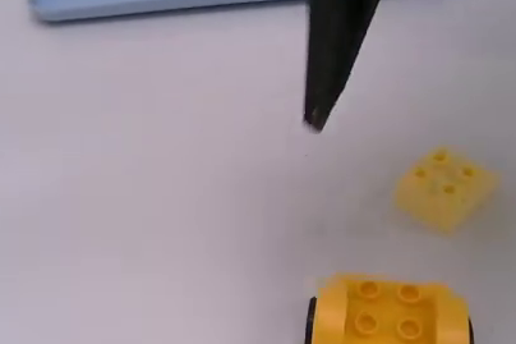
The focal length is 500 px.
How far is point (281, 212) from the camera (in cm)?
26.5
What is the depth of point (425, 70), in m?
0.340
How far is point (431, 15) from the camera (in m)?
0.389
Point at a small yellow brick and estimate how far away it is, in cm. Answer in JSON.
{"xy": [445, 188], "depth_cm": 23.9}
